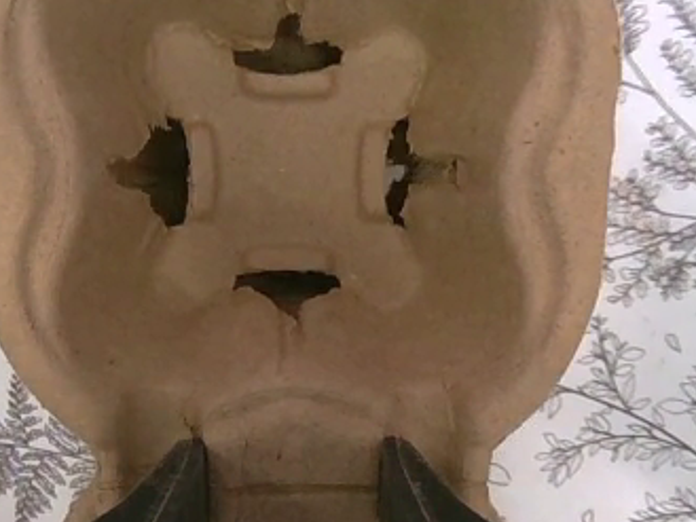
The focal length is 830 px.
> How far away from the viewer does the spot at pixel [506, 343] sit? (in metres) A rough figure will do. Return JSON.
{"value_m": 0.15}
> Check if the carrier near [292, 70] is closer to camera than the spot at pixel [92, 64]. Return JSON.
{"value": false}
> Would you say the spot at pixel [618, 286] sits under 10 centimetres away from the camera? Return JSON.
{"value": false}
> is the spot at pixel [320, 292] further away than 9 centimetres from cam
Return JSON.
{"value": true}
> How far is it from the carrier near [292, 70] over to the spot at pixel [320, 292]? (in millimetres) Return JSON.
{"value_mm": 45}
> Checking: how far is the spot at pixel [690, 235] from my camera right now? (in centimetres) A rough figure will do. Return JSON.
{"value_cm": 23}
